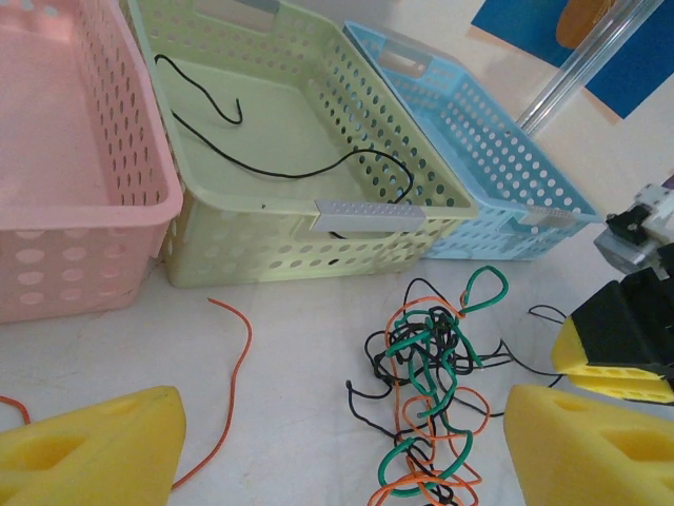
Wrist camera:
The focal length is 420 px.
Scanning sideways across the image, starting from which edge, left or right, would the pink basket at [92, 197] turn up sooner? Left.
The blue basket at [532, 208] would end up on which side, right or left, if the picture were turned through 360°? Right.
